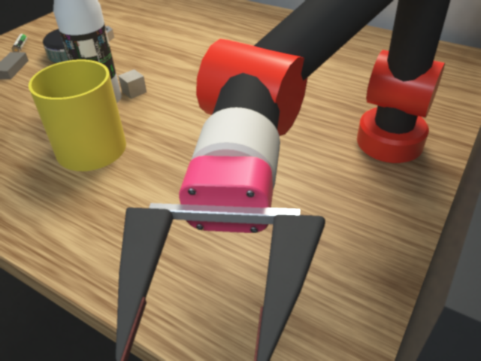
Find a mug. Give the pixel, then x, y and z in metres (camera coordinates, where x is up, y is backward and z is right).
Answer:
(81, 117), at (0.071, -0.506, -0.181)

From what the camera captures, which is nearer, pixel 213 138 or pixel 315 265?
pixel 213 138

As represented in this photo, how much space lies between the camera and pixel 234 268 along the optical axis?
0.441 metres

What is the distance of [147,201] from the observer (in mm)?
514

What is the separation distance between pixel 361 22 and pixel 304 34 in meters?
0.055

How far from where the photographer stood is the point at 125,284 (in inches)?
8.91

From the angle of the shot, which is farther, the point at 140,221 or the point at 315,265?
the point at 315,265

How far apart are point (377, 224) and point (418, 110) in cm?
13.8

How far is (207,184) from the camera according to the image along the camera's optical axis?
0.828ft

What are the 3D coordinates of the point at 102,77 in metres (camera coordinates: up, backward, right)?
(0.128, -0.554, -0.172)

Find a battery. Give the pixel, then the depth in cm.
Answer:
[19,43], 80.1 cm

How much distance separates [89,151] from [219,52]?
261 mm

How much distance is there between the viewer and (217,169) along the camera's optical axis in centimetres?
26.1

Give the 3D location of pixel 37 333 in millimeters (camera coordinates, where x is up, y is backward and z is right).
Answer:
(-464, -1350, -617)

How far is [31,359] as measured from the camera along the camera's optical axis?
1.291m

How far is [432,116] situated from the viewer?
626 millimetres

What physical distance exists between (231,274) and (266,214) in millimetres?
198

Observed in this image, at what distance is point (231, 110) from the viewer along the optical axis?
0.292 m

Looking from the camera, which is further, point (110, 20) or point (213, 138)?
point (110, 20)
